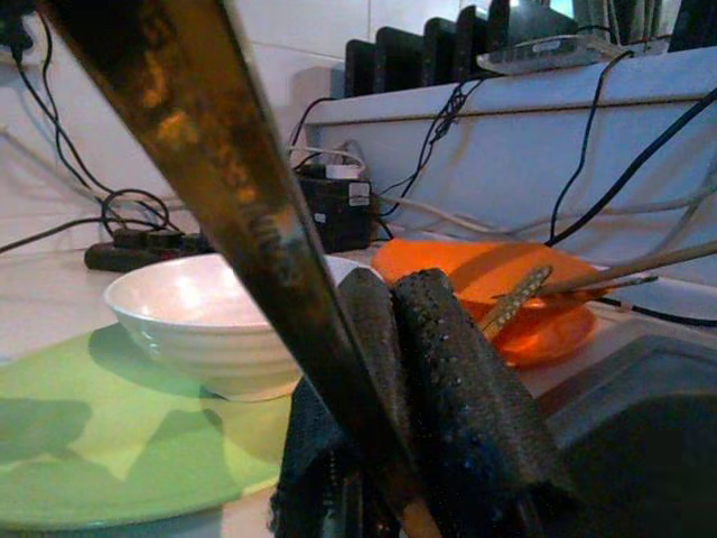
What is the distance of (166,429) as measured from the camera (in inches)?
9.49

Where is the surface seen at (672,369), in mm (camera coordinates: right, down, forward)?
(232, 79, 329)

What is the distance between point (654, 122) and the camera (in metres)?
0.408

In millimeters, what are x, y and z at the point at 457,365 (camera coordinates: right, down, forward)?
(14, 14, 62)

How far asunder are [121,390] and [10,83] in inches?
20.39

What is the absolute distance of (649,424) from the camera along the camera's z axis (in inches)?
11.29

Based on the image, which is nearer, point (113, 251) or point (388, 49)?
point (113, 251)

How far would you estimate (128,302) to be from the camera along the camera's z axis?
270 millimetres

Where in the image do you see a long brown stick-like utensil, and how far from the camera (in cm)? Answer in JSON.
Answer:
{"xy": [235, 191], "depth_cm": 4.7}

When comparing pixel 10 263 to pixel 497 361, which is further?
pixel 10 263

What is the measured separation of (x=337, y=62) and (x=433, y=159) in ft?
1.183

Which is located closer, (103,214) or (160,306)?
(160,306)

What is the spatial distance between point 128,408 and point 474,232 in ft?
1.424

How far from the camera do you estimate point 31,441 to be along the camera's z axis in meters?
0.232

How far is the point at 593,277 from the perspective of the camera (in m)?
0.274

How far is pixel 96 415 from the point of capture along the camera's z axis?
0.833 feet

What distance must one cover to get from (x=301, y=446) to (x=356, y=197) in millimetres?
626

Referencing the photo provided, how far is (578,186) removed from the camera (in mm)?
461
